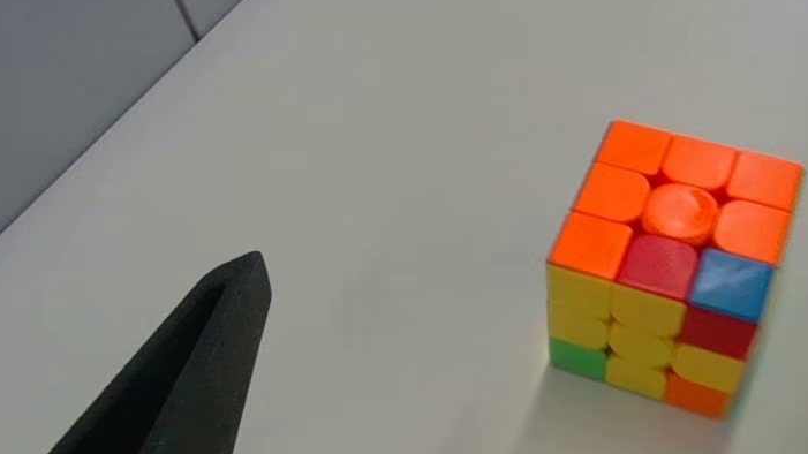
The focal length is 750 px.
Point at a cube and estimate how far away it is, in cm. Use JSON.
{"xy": [674, 265], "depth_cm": 18.9}
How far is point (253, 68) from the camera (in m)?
0.338
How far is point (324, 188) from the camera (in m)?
0.295
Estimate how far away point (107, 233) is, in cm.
29.2
